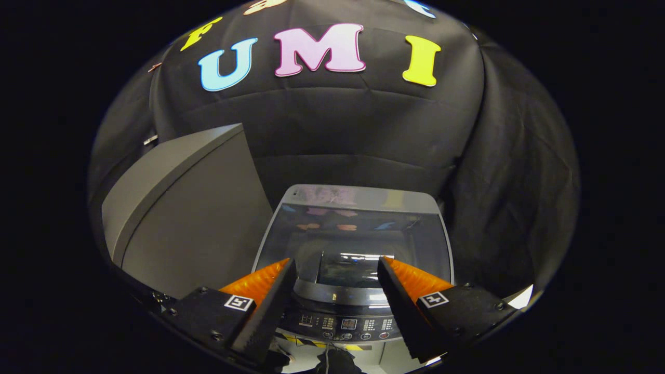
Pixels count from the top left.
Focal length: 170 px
Assess if the spot at pixel (400, 97) is at a larger distance from the camera than the spot at pixel (293, 136). Reply YES or NO. -> NO.
how far the spot at pixel (230, 295) from the spot at pixel (293, 136) -> 27.0 inches.
Tell me the distance from the camera to the spot at pixel (230, 295). -> 2.7 inches.
